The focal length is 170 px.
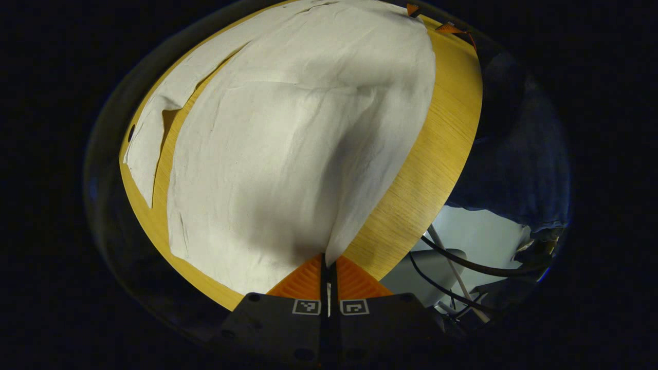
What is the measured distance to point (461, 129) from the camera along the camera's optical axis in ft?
0.406

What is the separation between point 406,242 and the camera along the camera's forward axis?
0.143m

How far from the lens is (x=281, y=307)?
0.057 metres

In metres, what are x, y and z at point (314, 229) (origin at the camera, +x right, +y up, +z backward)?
(-0.012, -0.040, -0.138)

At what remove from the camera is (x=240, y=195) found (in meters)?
0.137

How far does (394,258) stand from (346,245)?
0.060m

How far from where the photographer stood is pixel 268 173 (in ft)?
0.435

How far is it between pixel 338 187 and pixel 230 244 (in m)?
0.135

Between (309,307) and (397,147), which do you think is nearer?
(309,307)

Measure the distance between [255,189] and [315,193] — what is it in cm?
5.4

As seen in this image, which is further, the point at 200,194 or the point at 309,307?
the point at 200,194

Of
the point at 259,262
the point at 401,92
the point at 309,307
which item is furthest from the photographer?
the point at 259,262

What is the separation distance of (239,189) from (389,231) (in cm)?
14.6

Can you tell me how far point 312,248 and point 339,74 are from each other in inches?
7.25

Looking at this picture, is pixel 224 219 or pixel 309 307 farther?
pixel 224 219

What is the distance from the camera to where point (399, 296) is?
2.43 inches

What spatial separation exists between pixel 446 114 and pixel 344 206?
0.497ft

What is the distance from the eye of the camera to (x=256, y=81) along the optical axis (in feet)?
0.394

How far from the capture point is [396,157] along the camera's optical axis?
0.129 metres

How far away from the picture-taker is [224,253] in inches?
5.84

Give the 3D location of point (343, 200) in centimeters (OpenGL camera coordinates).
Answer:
(1.2, -1.1, -13.3)

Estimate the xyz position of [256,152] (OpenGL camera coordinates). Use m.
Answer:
(-0.063, 0.035, -0.130)

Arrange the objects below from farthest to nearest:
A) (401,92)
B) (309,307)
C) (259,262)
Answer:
(259,262), (401,92), (309,307)
